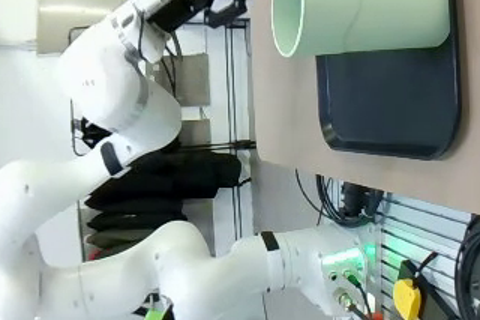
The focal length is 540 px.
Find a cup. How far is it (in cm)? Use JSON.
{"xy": [329, 8], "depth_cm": 43.9}
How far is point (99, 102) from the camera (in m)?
0.710
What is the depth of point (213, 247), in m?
4.301
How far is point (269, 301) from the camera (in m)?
4.397
